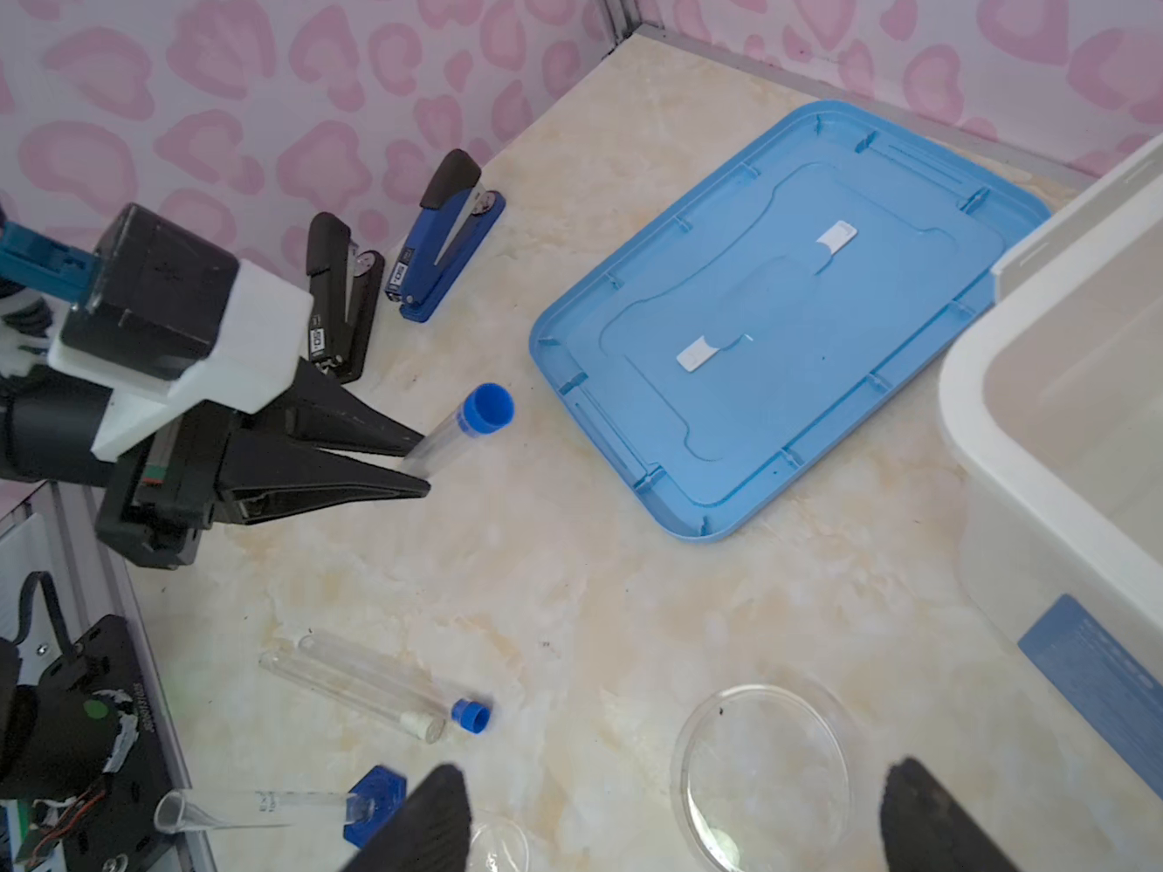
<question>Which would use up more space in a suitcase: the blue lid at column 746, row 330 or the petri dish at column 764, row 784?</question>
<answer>The blue lid</answer>
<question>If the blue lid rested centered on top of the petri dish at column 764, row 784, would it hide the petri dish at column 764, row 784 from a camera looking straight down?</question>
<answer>Yes</answer>
